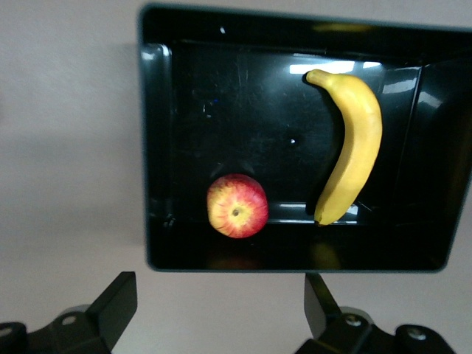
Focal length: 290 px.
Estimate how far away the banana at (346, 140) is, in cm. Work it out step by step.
True span: about 15.4 cm
Opposite edges: (342, 73), (350, 206)
Span in pixels = sqrt((350 - 342)^2 + (206 - 73)^2) = 133 px
Distance from the camera = focal length * true span / span in pixels = 290 * 15.4 / 133 = 33.6 cm
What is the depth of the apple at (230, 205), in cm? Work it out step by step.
True span: about 6.6 cm
Opposite edges: (206, 205), (267, 205)
Span in pixels = 267 - 206 = 61 px
Distance from the camera = focal length * true span / span in pixels = 290 * 6.6 / 61 = 31.4 cm
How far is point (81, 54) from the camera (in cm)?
31.5
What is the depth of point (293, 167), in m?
0.367
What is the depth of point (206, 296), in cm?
41.8
